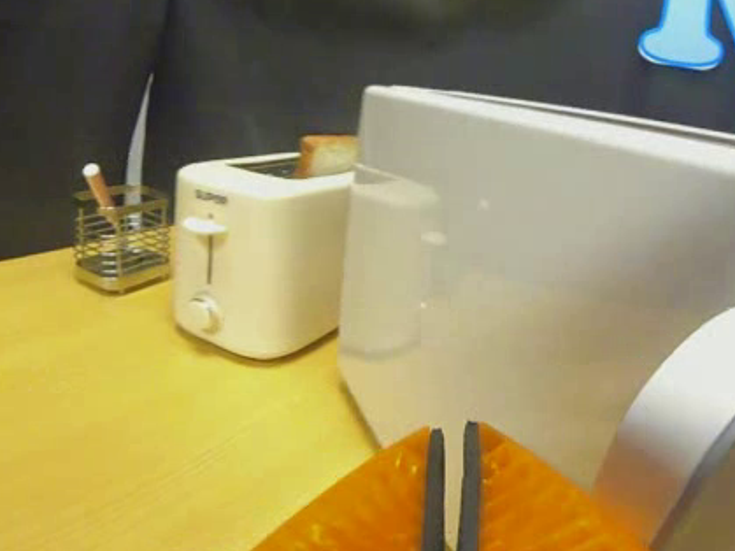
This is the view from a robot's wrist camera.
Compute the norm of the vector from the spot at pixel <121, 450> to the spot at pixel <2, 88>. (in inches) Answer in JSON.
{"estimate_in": 31.2}

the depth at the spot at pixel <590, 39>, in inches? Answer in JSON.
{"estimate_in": 25.8}

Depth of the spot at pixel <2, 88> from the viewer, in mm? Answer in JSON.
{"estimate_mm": 778}

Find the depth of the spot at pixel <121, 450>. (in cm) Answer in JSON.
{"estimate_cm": 32.9}

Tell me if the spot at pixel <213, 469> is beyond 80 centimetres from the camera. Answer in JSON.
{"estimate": false}

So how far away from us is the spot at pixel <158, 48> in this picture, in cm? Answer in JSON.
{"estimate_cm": 97.7}

